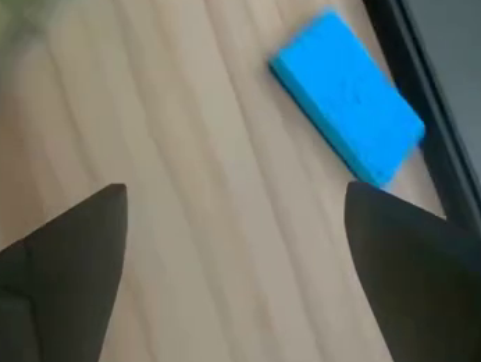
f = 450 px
the blue sponge measured length ... 0.102 meters.
camera range to the blue sponge ... 0.277 meters.
